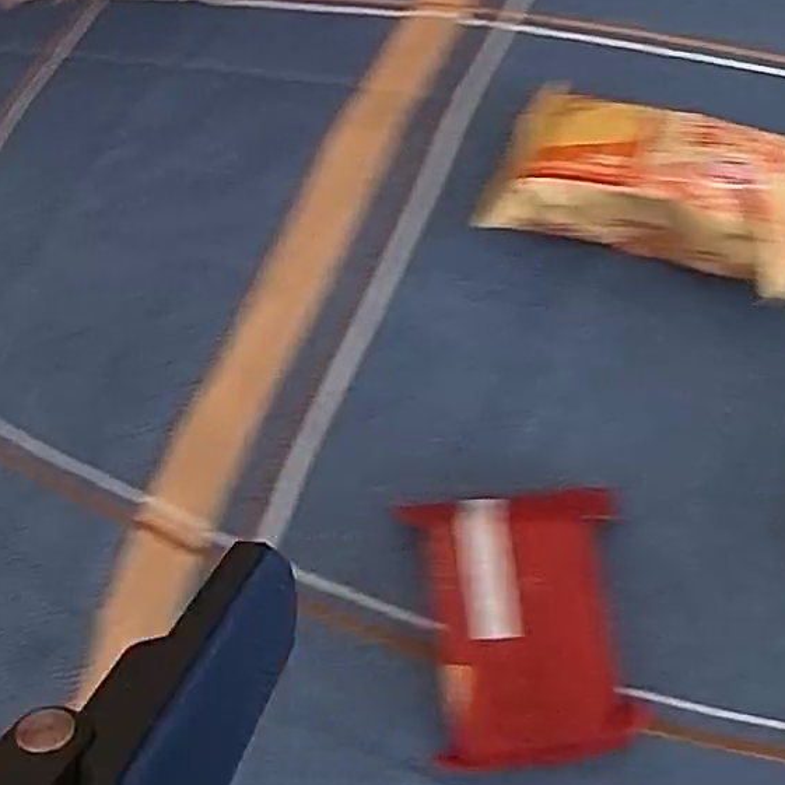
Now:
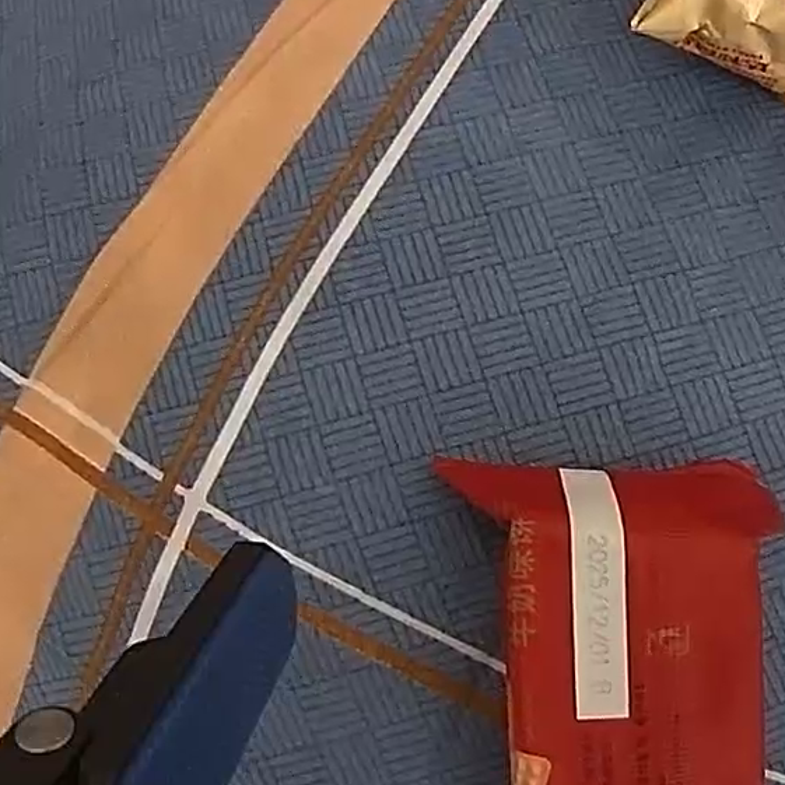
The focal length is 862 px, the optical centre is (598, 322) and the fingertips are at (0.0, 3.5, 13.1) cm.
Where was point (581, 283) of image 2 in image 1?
[485, 390]
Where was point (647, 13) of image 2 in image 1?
[493, 215]
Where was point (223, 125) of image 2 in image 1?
[249, 327]
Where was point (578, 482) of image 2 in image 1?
[476, 506]
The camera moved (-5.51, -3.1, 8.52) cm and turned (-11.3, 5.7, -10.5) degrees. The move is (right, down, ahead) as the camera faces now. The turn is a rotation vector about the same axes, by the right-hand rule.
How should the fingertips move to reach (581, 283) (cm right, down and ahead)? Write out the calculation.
Same point in image 1: (485, 390)
Lens distortion: small
With the camera's turn undone = (485, 390) rotated by (11.3, -5.7, 10.5) degrees = (400, 189)
Disparity in x = 400 - 581 = -181 px
Pixels from centre = 400 - 598 = -198 px
Depth = (focal length * move right - pixels from centre * move ahead) / disparity = (862 * (-5.51) - (-198) * 8.52) / (-181) = (-4749.62 - (-1686.96)) / (-181) = -3062.66 / (-181) = 16.9 cm
Right of the camera = (x - centre x) * depth / focal length = (581 - 598) * 16.9 / 862 = -0.3 cm
Down from the camera = (y - centre y) * depth / focal length = (283 - 322) * 16.9 / 862 = -0.8 cm
From the fingertips = (right, down, depth) - fingertips = (-0.3, -0.8, 16.9) - (0.0, 3.5, 13.1) = (-0.3, -4.3, 3.8) cm
Between the fingers? no
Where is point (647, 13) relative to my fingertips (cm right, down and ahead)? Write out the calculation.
Same point in image 1: (493, 215)
Lens distortion: small
With the camera's turn undone = (493, 215) rotated by (11.3, -5.7, 10.5) degrees = (437, 6)
Disparity in x = 437 - 647 = -210 px
Pixels from centre = 437 - 598 = -161 px
Depth = (focal length * move right - pixels from centre * move ahead) / disparity = (862 * (-5.51) - (-161) * 8.52) / (-210) = (-4749.62 - (-1371.72)) / (-210) = -3377.9 / (-210) = 16.1 cm
Right of the camera: about 1.0 cm
Down from the camera: about -6.1 cm
From the fingertips = (right, down, depth) - fingertips = (1.0, -6.1, 16.1) - (0.0, 3.5, 13.1) = (1.0, -9.6, 3.0) cm
Between the fingers? no
